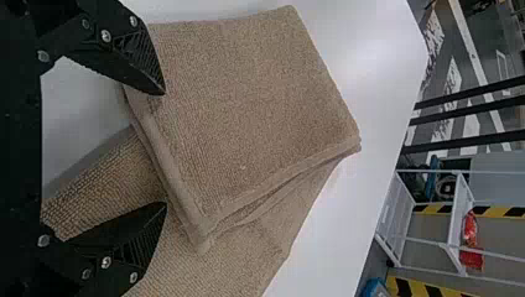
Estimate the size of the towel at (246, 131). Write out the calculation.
Physical size ≈ 16.9 cm
Edges: (189, 22), (281, 198)
Size in pixels = sqrt((281 - 189)^2 + (198 - 22)^2) = 199 px
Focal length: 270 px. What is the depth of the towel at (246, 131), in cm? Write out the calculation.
Distance = focal length * physical size / size in pixels = 270 * 16.9 / 199 = 22.9 cm
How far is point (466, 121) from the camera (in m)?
3.633
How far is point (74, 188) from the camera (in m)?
0.155
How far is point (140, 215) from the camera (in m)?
0.167
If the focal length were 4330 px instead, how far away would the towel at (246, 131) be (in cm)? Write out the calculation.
Distance = focal length * physical size / size in pixels = 4330 * 16.9 / 199 = 367.7 cm
